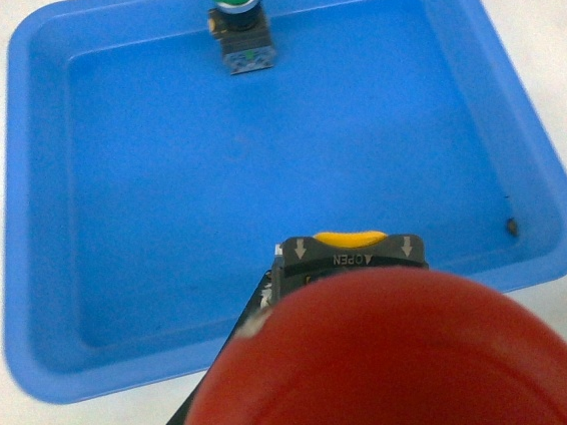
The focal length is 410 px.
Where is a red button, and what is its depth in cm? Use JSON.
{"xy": [405, 356], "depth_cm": 6.1}
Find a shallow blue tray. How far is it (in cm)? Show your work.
Location: (44, 246)
Edges: (5, 217), (524, 89)
Span in the image = sqrt((524 - 5)^2 + (217 - 89)^2) = 535 px
Actual span ≈ 32.3 cm
Depth = focal length * actual span / span in the image = 410 * 32.3 / 535 = 24.8 cm
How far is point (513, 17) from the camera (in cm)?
32.0
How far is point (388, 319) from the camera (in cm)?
6.2
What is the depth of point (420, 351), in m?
0.062
